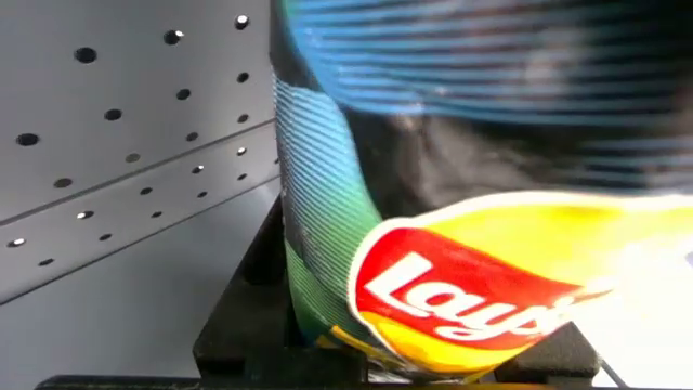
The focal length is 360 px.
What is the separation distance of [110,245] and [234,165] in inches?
2.62

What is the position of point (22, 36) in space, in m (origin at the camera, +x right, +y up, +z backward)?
(-0.073, 0.037, -0.081)

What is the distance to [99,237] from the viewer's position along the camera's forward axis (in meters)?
0.155

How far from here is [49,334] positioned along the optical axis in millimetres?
144

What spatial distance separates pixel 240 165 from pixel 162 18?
0.088m

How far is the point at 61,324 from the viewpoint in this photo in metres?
0.147

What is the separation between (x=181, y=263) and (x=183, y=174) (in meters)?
0.045

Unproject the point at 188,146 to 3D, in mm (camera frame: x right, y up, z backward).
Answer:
(-64, 22, -145)

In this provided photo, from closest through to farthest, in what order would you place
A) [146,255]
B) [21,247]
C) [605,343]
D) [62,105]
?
[62,105], [21,247], [146,255], [605,343]

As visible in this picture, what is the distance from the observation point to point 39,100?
9.3cm

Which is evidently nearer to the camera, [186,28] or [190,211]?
[186,28]

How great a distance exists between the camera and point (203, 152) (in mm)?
154

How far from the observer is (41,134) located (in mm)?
102

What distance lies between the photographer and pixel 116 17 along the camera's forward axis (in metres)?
0.090

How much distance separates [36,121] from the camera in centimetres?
9.8

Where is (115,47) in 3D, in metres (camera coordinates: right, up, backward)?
(-0.062, 0.041, -0.095)

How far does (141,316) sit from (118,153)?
0.077m

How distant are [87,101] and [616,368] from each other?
0.977ft

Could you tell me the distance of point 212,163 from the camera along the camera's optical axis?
0.164 meters

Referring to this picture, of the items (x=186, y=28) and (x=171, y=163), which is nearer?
(x=186, y=28)

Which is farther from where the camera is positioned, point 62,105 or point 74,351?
point 74,351

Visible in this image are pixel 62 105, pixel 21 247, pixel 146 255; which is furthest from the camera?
pixel 146 255
